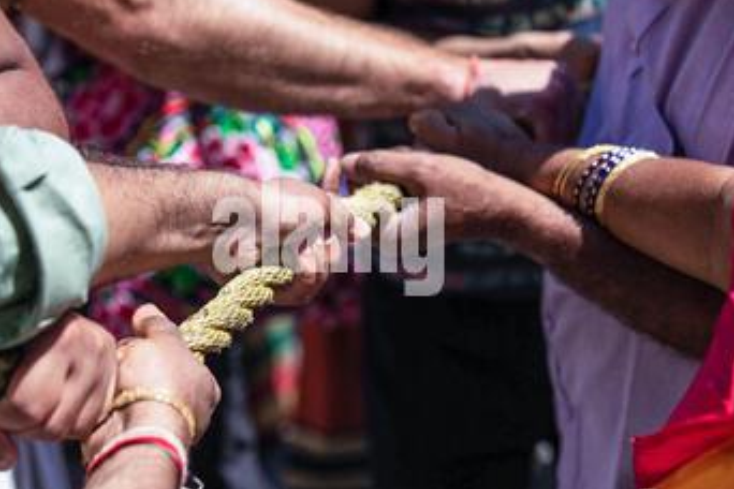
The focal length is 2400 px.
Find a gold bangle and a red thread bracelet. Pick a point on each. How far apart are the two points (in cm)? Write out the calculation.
Gold bangle: at (162, 399), depth ≈ 195.6 cm
Red thread bracelet: at (138, 440), depth ≈ 191.5 cm
Difference in the image plane ≈ 3.4 cm
Depth difference = 195.6 - 191.5 = 4.1 cm
Total distance = √(difference in the image plane² + depth difference²) = √(3.4² + 4.1²) = 5.3 cm
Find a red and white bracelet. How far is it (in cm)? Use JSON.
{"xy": [164, 447], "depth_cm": 191.4}
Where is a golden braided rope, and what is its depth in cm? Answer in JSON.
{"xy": [198, 324], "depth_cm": 212.4}
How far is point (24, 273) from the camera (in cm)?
185.0
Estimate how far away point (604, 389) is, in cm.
268.4
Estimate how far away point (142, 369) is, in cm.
198.9
